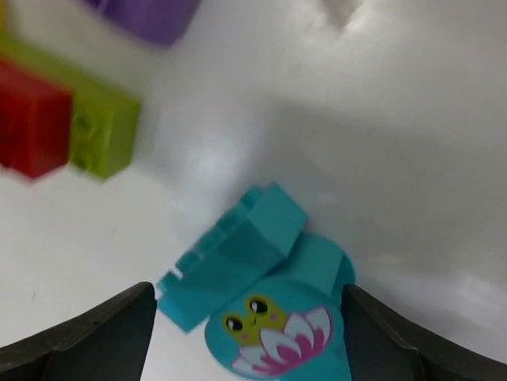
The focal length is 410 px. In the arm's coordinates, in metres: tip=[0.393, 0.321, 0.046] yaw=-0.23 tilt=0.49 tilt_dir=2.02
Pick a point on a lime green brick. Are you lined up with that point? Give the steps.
Lime green brick: pixel (105, 114)
Spot straight below the gripper: (246, 291)
Error right in the picture ≈ -0.056 m
Error up in the picture ≈ 0.059 m
Picture right, in the arm's axes = (cos(yaw), sin(yaw)) = (cos(-0.23), sin(-0.23)) = (0.974, -0.228)
Picture up, in the arm's axes = (-sin(yaw), cos(yaw)) = (0.228, 0.974)
Move = error right · picture right + error up · picture up = -0.056 · (0.974, -0.228) + 0.059 · (0.228, 0.974) = (-0.041, 0.070) m
Goal = tip + move = (0.393, 0.321) + (-0.041, 0.070) = (0.352, 0.391) m
Distance to move = √((-0.041)² + 0.070²) = 0.081 m
Lined up (within 0.02 m)? 0.081 ≥ 0.02, so no
